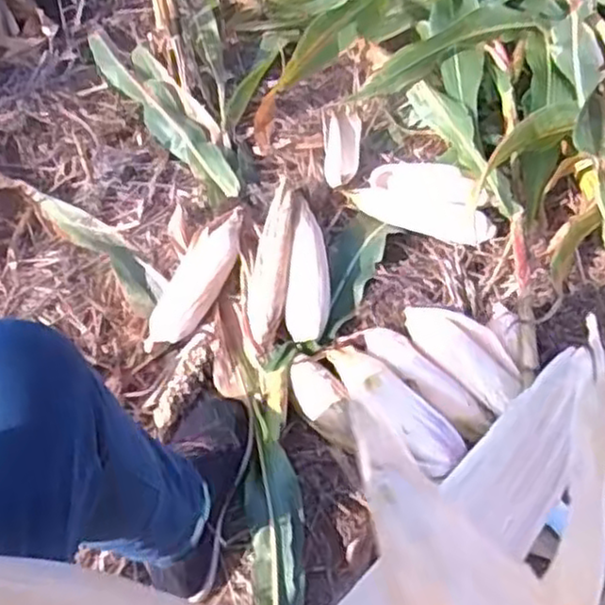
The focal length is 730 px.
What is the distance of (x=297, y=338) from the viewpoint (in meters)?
1.057

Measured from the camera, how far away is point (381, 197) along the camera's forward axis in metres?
1.228

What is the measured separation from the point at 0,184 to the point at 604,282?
102.0 centimetres

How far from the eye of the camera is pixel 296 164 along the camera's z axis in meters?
1.304

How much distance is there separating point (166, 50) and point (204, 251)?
1.821 ft

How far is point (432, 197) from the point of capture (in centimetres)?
122.3

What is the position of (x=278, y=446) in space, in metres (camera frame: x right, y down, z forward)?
(-0.029, 0.175, 0.906)

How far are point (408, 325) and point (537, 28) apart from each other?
723 mm

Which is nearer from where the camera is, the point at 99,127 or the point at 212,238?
the point at 212,238

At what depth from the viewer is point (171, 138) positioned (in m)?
1.375

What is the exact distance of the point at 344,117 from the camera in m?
1.359

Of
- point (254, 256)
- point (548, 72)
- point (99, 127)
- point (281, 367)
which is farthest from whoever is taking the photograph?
point (99, 127)

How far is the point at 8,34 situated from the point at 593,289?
4.398 ft

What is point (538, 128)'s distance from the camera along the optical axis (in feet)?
3.909

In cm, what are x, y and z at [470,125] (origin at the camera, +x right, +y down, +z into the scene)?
(29.5, -31.0, 127.3)

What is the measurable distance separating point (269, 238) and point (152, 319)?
0.213m

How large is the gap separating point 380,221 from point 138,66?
682 mm

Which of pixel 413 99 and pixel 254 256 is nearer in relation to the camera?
pixel 254 256

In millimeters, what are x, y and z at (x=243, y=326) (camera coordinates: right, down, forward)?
(-85, 34, 1058)

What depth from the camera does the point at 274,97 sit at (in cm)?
141.7

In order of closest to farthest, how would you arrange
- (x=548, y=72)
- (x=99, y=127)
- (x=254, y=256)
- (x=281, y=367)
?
(x=281, y=367)
(x=254, y=256)
(x=548, y=72)
(x=99, y=127)

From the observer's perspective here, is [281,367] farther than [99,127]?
No

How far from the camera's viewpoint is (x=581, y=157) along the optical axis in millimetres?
1247
